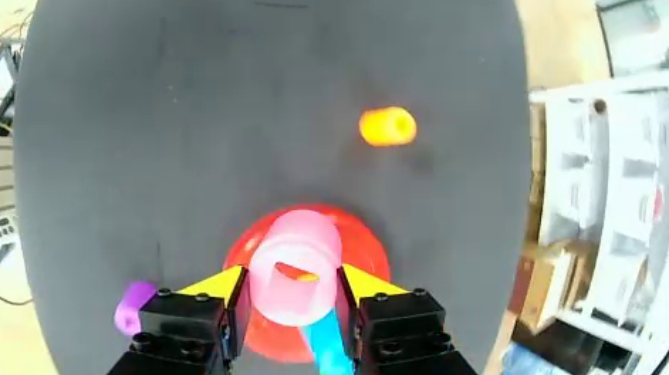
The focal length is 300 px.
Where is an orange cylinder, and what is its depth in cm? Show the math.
Pixel: (387, 127)
Endpoints: (388, 107), (388, 145)
Apparent size = 145 - 107 = 38 px
Actual size ≈ 3.4 cm
Distance = focal length * actual size / apparent size = 300 * 3.4 / 38 = 26.8 cm
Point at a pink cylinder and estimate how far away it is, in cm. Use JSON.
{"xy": [301, 240], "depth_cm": 12.6}
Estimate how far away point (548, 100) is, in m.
1.129
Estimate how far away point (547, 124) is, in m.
1.142
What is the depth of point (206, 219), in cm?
26.8
